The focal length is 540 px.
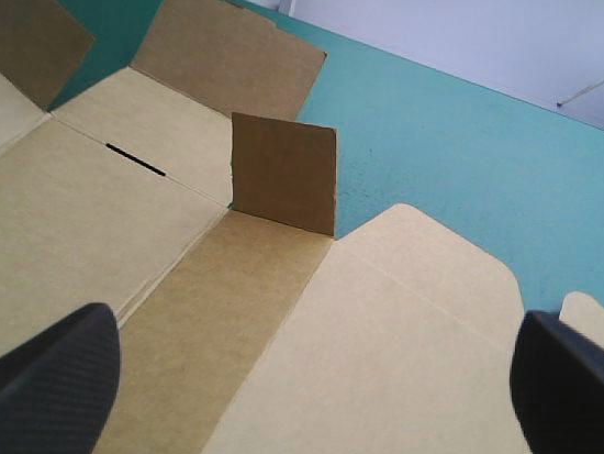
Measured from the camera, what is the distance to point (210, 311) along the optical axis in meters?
0.383

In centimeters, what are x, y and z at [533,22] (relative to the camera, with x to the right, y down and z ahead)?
(106.9, -94.6, 247.2)

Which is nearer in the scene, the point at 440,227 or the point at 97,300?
the point at 97,300

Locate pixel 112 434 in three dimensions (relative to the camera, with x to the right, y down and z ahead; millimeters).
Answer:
(-107, 117, 317)

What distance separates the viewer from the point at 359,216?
0.483m

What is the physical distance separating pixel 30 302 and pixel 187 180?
157mm

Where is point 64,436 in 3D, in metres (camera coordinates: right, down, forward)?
(-0.043, 0.038, 0.101)

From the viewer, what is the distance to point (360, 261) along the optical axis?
0.447 m

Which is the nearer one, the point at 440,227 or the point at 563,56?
the point at 440,227

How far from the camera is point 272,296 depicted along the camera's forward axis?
1.326 feet

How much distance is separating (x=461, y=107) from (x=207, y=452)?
0.496 meters

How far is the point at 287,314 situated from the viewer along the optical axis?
39.7 cm

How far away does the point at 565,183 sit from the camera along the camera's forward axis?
596mm

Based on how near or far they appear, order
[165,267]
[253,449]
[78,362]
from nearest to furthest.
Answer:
[78,362] < [253,449] < [165,267]

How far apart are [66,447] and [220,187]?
370 millimetres

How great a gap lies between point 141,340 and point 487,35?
7.494 ft

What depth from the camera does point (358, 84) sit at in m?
0.631

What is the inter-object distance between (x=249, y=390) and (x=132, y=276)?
0.377 ft

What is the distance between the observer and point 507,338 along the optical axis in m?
0.430

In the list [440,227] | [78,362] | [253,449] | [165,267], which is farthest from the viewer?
[440,227]

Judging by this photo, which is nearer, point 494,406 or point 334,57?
point 494,406

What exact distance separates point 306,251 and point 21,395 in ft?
1.170

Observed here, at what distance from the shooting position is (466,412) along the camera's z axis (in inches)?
14.96
